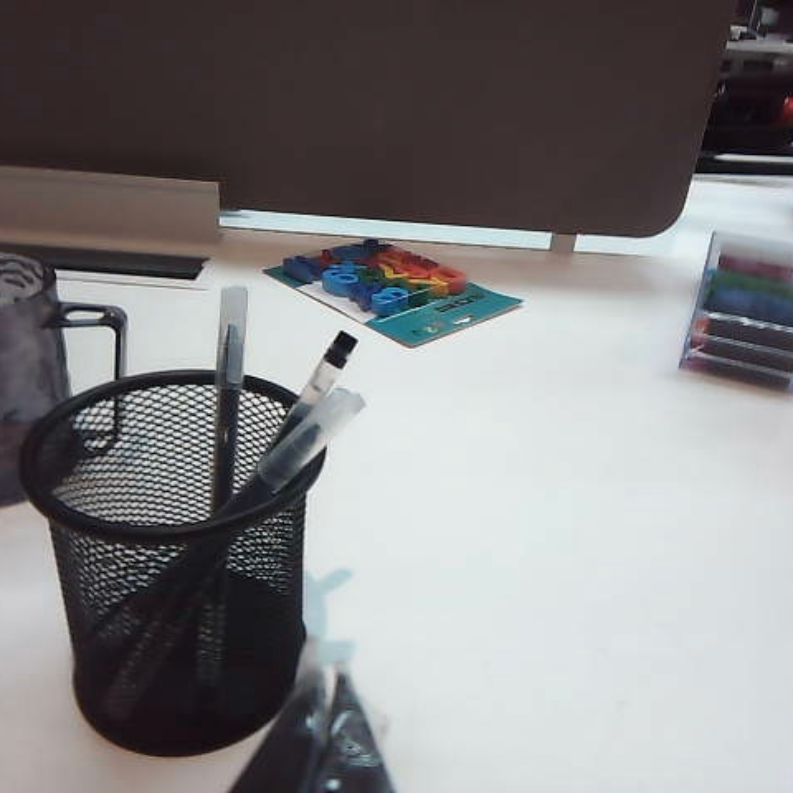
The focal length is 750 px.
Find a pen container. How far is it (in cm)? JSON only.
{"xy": [182, 602], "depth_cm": 21.8}
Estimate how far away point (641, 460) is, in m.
0.420
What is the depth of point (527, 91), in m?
0.646
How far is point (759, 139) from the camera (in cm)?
110.9
